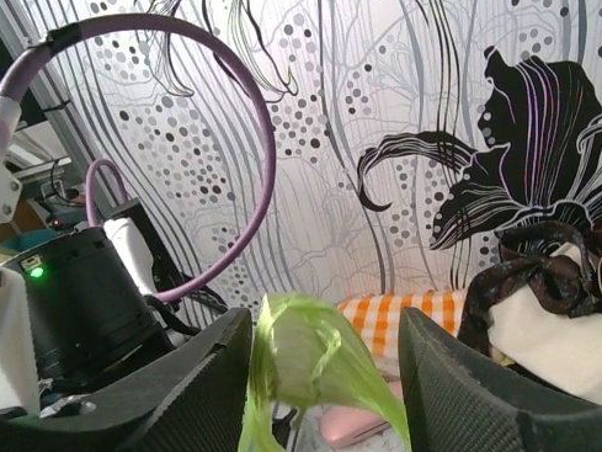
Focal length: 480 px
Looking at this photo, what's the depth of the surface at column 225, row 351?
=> 11.2 centimetres
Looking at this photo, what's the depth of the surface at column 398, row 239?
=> 81.8 centimetres
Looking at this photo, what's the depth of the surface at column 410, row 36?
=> 62.4 centimetres
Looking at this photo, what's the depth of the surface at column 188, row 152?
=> 79.8 centimetres
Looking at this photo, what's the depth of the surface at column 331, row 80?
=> 68.1 centimetres
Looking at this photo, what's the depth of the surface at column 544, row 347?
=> 64.2 centimetres
